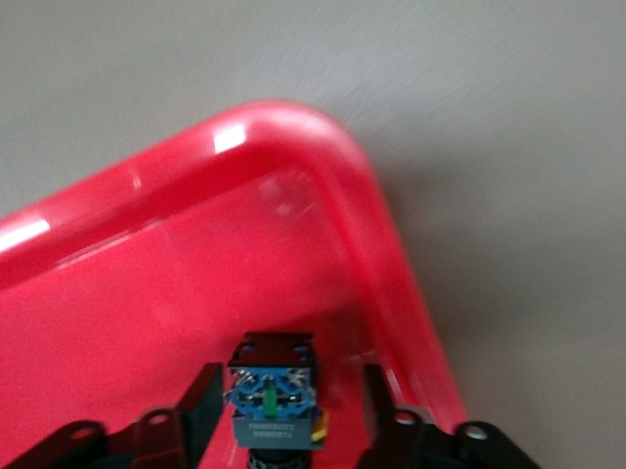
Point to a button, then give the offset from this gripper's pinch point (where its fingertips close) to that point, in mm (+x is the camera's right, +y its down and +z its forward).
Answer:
(272,391), offset (-7, -2, -16)

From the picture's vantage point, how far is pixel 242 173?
151 millimetres

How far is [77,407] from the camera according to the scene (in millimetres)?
195

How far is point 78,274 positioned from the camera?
176 millimetres

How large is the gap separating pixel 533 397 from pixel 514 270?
0.209 feet

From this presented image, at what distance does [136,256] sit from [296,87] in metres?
0.103

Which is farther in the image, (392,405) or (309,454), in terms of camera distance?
(309,454)

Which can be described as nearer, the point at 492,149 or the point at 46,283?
the point at 492,149

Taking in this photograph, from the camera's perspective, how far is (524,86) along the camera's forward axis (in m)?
0.143

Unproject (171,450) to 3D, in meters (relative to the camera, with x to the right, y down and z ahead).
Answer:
(-0.035, 0.052, 0.091)

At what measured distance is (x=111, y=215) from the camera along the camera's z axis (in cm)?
14.7

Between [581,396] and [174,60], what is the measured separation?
0.230m

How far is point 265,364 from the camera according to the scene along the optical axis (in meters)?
0.148

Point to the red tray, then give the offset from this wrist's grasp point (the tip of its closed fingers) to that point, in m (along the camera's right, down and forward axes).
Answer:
(147, 294), offset (-0.069, -0.036, 0.012)

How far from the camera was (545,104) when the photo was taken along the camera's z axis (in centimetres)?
14.4

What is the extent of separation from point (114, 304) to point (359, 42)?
158 mm

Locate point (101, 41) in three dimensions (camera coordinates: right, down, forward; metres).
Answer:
(-0.086, -0.079, 0.151)

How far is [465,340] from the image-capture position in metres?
0.170

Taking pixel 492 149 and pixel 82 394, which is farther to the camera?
pixel 82 394
